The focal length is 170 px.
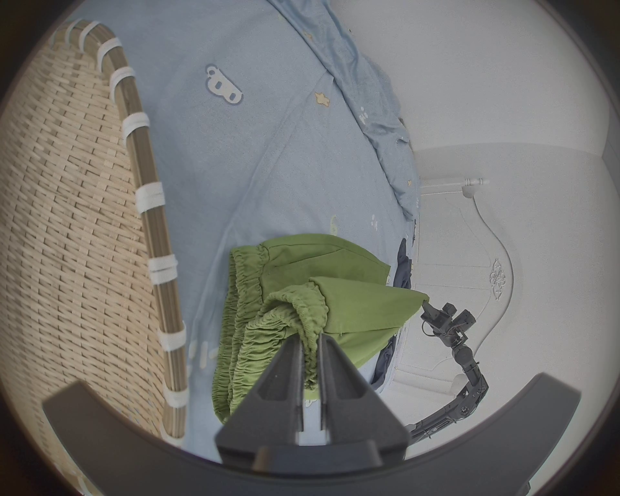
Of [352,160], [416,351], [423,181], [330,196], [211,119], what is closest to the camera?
[211,119]

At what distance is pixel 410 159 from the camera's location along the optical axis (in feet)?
1.957

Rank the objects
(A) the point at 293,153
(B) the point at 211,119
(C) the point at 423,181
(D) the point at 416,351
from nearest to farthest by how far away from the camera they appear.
(B) the point at 211,119, (A) the point at 293,153, (D) the point at 416,351, (C) the point at 423,181

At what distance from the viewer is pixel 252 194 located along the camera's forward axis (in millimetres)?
153

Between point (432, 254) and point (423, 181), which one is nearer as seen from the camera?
point (432, 254)

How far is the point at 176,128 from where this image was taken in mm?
93

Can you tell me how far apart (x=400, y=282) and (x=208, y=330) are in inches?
29.31

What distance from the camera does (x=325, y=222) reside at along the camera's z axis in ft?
0.811

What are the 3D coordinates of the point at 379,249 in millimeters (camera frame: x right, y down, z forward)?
(203, 4, 455)

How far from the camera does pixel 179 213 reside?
0.341 feet

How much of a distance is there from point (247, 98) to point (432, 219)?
126.3 centimetres

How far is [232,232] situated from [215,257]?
1.05 inches

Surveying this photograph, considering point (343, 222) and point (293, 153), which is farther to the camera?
point (343, 222)

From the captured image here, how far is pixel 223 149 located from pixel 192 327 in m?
0.153

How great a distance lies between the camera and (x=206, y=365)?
11.4cm

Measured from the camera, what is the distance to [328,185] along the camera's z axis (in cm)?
25.4

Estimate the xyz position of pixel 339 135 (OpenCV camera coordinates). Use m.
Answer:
(0.059, -0.217, 0.282)

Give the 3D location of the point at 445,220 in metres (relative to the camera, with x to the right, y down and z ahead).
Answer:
(0.925, -0.188, 0.927)

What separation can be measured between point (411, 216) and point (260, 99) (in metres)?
0.826

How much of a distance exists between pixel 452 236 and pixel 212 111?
49.71 inches

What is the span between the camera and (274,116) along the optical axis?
166mm

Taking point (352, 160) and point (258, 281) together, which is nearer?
point (258, 281)

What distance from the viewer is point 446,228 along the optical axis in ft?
2.992
